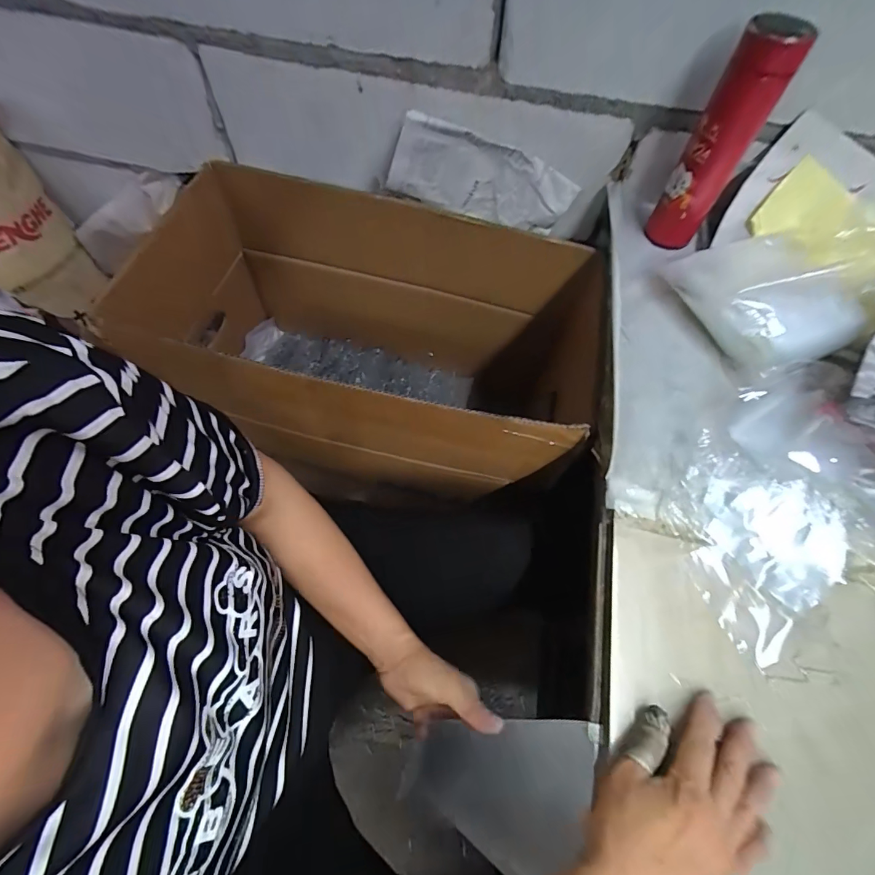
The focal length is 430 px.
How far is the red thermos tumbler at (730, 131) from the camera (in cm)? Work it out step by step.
Opposite edges: (791, 15), (651, 244)
Actual size ≈ 31.2 cm
Size in the image = √((791 - 651)² + (244 - 15)²) = 268 px
Distance = focal length × actual size / size in the image = 430 × 31.2 / 268 = 50.1 cm
